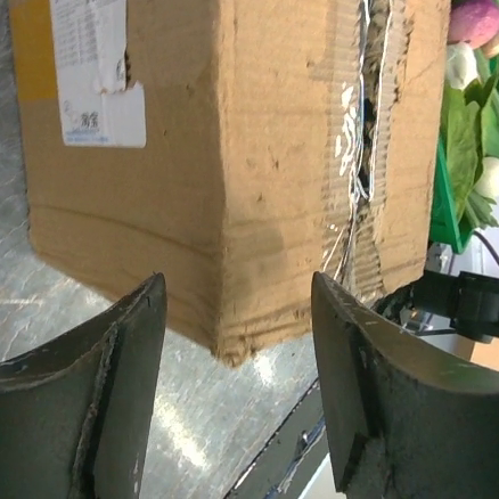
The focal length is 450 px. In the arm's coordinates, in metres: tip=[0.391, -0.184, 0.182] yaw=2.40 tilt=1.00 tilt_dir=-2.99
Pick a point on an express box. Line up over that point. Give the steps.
Express box: at (248, 123)
Spot straight below the gripper: (237, 284)
Error right in the picture ≈ 0.002 m
Error up in the picture ≈ 0.053 m
Picture right, in the arm's axes = (cos(yaw), sin(yaw)) = (cos(2.40), sin(2.40)) = (-0.737, 0.675)
Picture up, in the arm's axes = (-sin(yaw), cos(yaw)) = (-0.675, -0.737)
Move = error right * picture right + error up * picture up = 0.002 * (-0.737, 0.675) + 0.053 * (-0.675, -0.737) = (-0.037, -0.038) m
New position = tip + move = (0.391, -0.184) + (-0.037, -0.038) = (0.354, -0.222) m
Distance to move = sqrt((-0.037)^2 + (-0.038)^2) = 0.053 m
Lined up before moving (within 0.02 m)? 0.053 >= 0.02, so no
